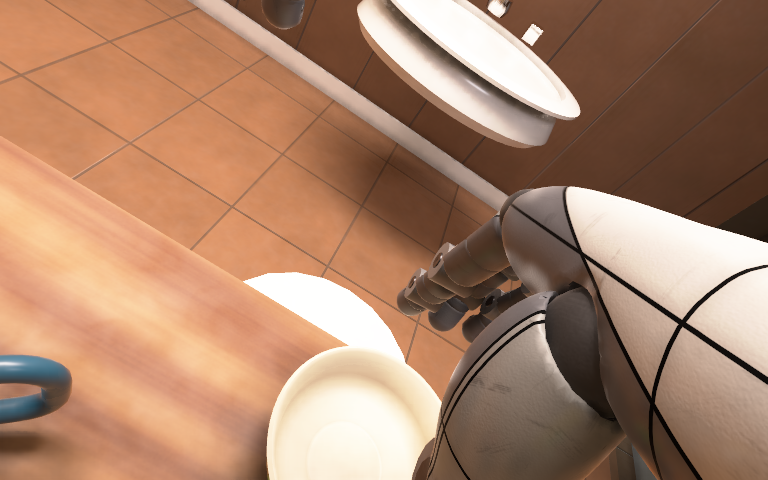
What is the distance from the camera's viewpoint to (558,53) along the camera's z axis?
1699 millimetres

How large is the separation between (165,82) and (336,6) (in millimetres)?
735

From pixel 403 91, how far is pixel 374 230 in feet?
2.271

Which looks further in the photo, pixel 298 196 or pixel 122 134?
pixel 298 196

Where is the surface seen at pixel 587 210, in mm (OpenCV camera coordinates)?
(44, -6, 98)

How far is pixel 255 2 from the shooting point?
1.902 m

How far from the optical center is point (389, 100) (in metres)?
2.002

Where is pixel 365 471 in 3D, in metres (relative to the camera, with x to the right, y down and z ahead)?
(-0.011, 0.143, 0.278)

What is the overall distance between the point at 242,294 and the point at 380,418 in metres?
0.128

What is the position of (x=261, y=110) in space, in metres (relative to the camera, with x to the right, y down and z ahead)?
(-0.477, -0.505, 1.755)

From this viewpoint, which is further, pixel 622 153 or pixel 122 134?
pixel 622 153

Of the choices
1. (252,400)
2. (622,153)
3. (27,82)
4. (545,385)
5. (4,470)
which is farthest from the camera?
(622,153)

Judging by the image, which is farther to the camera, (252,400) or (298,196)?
(298,196)

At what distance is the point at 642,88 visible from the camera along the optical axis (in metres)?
1.692

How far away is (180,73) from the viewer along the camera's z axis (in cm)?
165.3

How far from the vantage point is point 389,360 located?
29.2cm

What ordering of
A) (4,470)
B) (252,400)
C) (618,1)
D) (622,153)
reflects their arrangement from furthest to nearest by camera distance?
(622,153) → (618,1) → (252,400) → (4,470)

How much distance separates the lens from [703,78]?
161.8 centimetres

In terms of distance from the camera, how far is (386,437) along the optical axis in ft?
0.966

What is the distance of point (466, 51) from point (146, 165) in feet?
3.169

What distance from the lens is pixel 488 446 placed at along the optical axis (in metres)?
0.086

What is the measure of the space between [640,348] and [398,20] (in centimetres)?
115.5

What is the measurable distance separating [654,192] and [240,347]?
2069 mm
